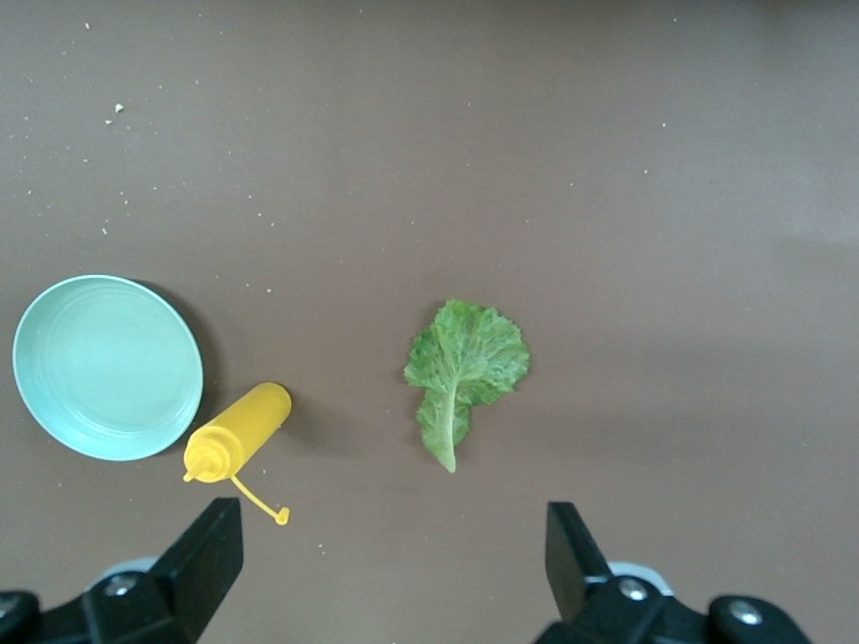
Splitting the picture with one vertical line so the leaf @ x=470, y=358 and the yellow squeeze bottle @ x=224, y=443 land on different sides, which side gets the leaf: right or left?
right
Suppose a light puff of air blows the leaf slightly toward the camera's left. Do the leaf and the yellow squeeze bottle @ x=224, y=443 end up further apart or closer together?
closer together
